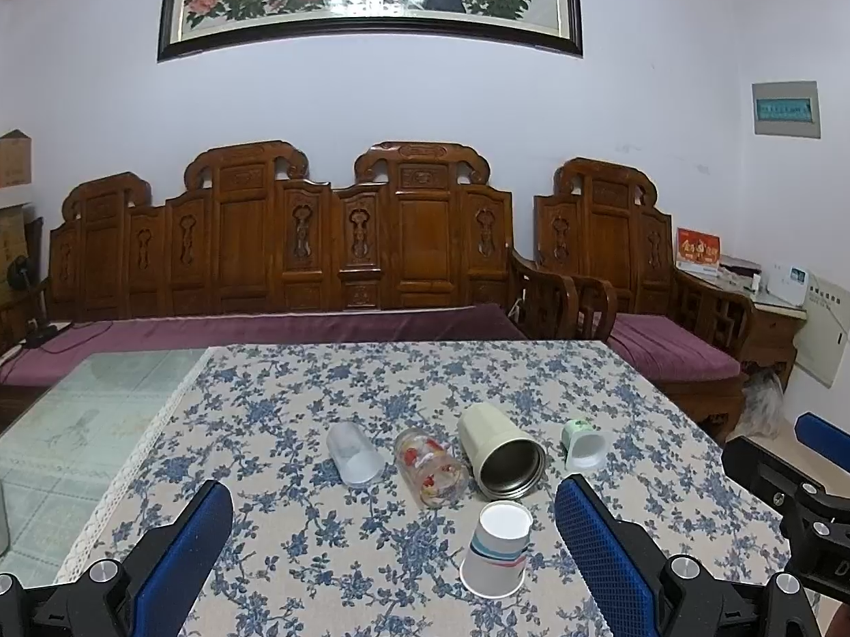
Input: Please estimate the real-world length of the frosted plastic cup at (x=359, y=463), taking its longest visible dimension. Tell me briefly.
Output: close to 9.1 centimeters
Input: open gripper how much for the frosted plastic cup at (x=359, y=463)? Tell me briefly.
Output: It's about 5.5 centimeters across.
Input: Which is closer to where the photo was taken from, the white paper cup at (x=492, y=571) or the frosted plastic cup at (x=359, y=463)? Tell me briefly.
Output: The white paper cup is closest.
